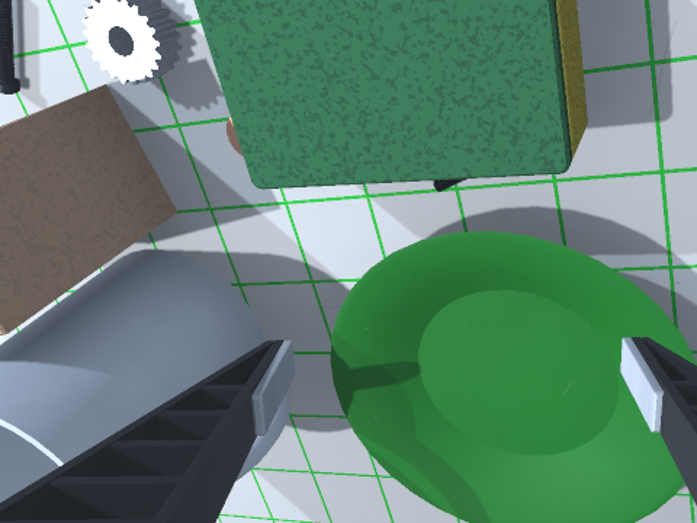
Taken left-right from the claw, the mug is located 12.3 centimetres left.
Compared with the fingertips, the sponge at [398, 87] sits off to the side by 1.7 centimetres left.
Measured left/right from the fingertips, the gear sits 12.2 centimetres left.
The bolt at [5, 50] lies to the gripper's left.
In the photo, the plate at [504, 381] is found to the right of the gripper.
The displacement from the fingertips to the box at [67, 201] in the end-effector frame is 13.8 centimetres left, 0.9 centimetres up and 11.9 centimetres forward.
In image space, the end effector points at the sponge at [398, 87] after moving up.
